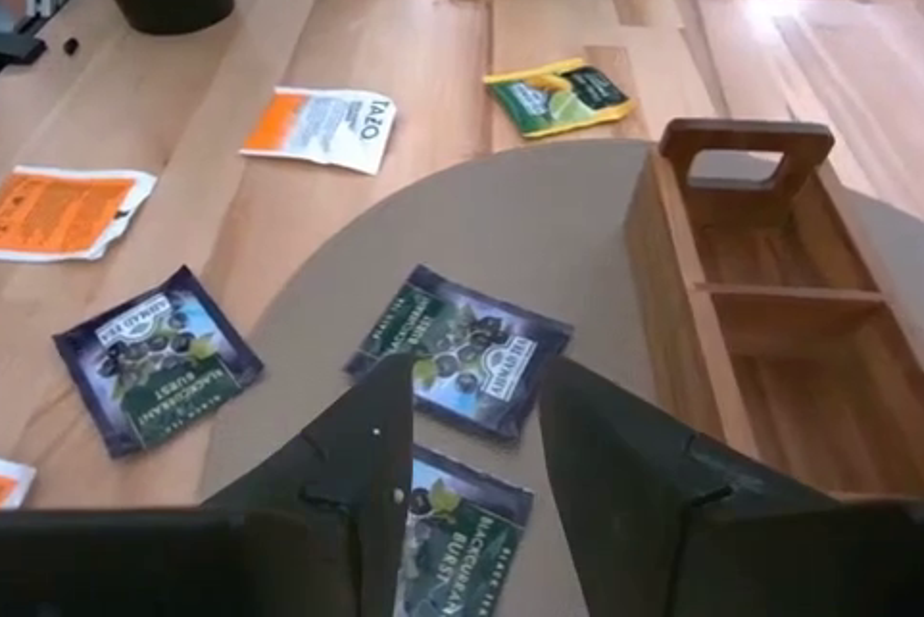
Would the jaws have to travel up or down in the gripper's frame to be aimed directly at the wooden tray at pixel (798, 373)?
down
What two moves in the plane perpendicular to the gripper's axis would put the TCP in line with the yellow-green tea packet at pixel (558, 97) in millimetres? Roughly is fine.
right: 70, up: 22
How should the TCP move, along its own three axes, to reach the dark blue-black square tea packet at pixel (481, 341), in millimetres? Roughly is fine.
right: 12, down: 64, forward: 141
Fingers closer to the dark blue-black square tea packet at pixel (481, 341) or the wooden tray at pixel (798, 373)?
dark blue-black square tea packet
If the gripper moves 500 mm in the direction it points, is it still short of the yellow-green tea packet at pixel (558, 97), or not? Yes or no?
no
